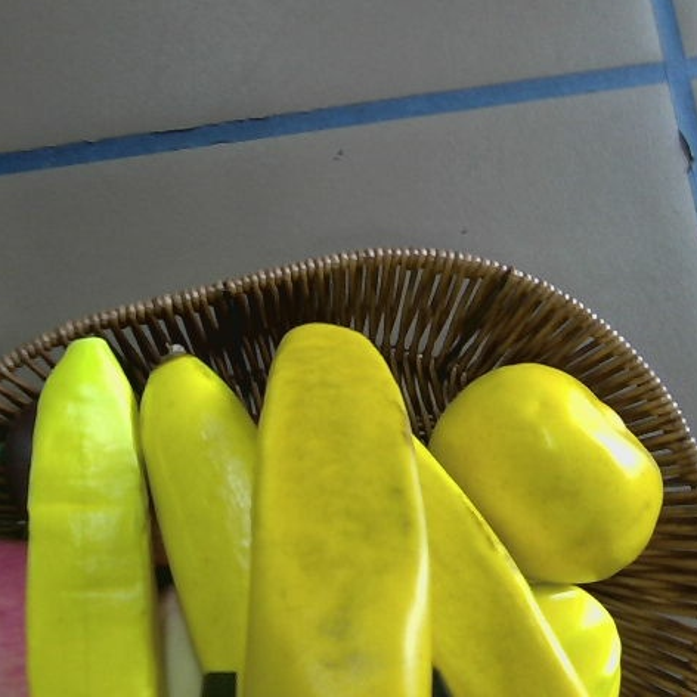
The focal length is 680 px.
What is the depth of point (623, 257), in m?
0.30
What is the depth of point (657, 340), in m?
0.30
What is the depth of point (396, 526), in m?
0.13
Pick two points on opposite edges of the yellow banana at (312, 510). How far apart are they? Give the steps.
Actual span ≈ 3.4 cm
Edge pixels: (254, 510), (421, 510)
Span in the image = 421 − 254 = 167 px
